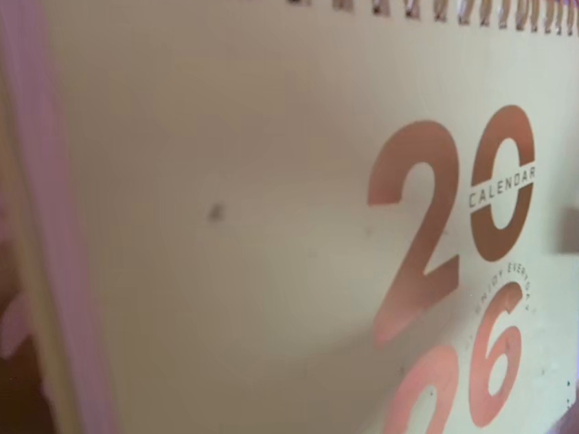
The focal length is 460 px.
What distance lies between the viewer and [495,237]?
0.367 ft

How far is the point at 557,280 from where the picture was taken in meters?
0.139

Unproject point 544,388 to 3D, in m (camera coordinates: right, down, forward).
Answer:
(0.089, 0.057, 0.149)

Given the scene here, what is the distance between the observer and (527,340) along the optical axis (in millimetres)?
134

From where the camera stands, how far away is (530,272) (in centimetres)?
12.8

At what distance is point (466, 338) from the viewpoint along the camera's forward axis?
112mm

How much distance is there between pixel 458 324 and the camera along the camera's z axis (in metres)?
0.109

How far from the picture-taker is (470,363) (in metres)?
0.116

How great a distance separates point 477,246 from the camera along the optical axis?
0.108 metres

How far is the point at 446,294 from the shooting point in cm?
10.3
